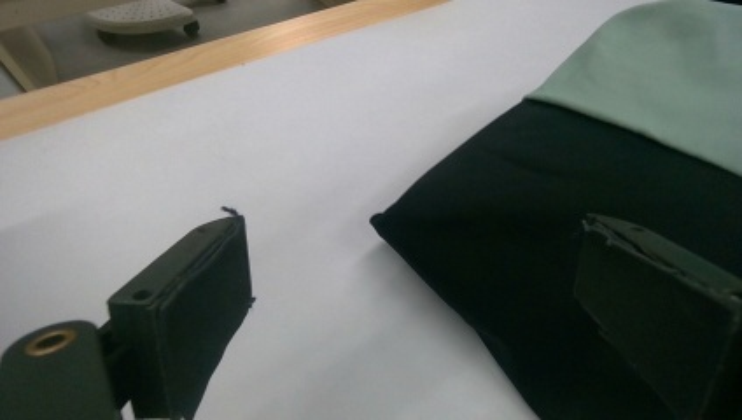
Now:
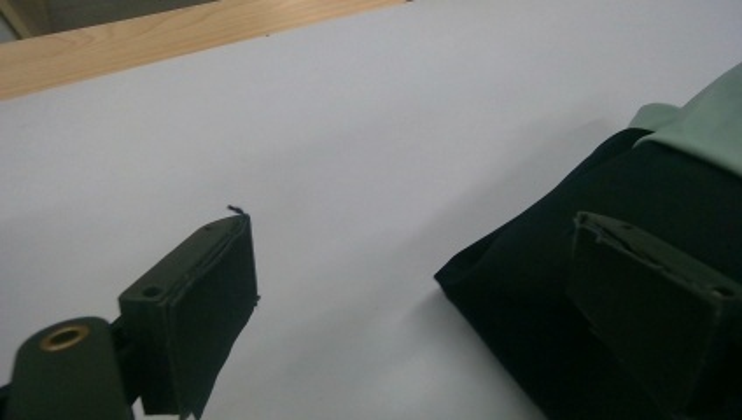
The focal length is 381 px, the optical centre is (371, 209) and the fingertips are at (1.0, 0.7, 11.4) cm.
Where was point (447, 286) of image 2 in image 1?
[378, 223]
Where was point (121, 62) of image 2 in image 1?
[123, 98]
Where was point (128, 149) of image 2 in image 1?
[130, 160]
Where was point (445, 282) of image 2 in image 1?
[377, 221]
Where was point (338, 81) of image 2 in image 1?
[304, 94]
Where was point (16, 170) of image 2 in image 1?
[39, 183]
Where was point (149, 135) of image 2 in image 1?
[147, 148]
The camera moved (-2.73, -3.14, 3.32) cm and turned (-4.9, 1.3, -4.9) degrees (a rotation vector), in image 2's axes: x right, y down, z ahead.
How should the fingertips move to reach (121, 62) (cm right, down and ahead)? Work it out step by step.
Same point in image 1: (123, 98)
Lens distortion: small
Corrected for the turn = (123, 98) rotated by (4.9, -1.3, 4.9) degrees = (115, 37)
Disparity in y = 37 - 62 = -25 px
Pixels from centre = 37 - 209 = -172 px
Depth = (focal length * move down - pixels from centre * move ahead) / disparity = (381 * (-3.14) - (-172) * 3.32) / (-25) = (-1196.34 - (-571.04)) / (-25) = -625.3 / (-25) = 25.0 cm
Right of the camera ≈ -16.7 cm
Down from the camera ≈ -9.8 cm
From the fingertips = (right, down, depth) - fingertips = (-16.7, -9.8, 25.0) - (1.0, 0.7, 11.4) = (-17.7, -10.5, 13.6) cm
Between the fingers? no
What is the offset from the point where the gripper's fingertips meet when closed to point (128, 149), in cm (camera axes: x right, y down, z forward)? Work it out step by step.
Same point in image 1: (130, 160)
Lens distortion: small
Corrected for the turn = (130, 160) rotated by (4.9, -1.3, 4.9) degrees = (120, 104)
Disparity in y = 104 - 149 = -45 px
Pixels from centre = 104 - 209 = -105 px
Depth = (focal length * move down - pixels from centre * move ahead) / disparity = (381 * (-3.14) - (-105) * 3.32) / (-45) = (-1196.34 - (-348.6)) / (-45) = -847.74 / (-45) = 18.8 cm
Right of the camera = (x - centre x) * depth / focal length = (128 - 371) * 18.8 / 381 = -12.0 cm
Down from the camera = (y - centre y) * depth / focal length = (149 - 209) * 18.8 / 381 = -3.0 cm
From the fingertips = (right, down, depth) - fingertips = (-12.0, -3.0, 18.8) - (1.0, 0.7, 11.4) = (-13.0, -3.7, 7.4) cm
Between the fingers? no
